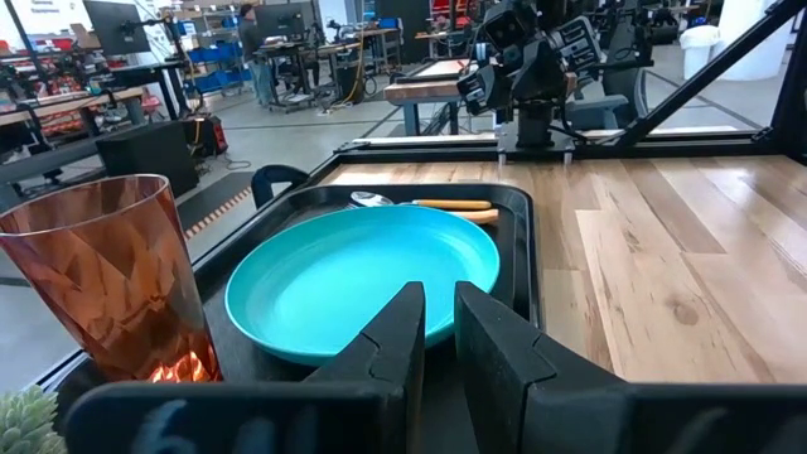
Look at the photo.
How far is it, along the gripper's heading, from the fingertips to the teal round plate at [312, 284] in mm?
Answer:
About 274 millimeters, forward only.
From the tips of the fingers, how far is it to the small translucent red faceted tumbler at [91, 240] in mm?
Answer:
It measures 202 millimeters.
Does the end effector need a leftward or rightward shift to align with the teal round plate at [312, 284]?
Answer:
The answer is left.
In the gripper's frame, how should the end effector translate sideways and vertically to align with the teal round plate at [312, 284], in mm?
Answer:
It's 107 millimeters left and 137 millimeters down in the gripper's frame.
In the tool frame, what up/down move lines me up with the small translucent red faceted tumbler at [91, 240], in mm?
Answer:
The gripper should go 21 millimeters down.
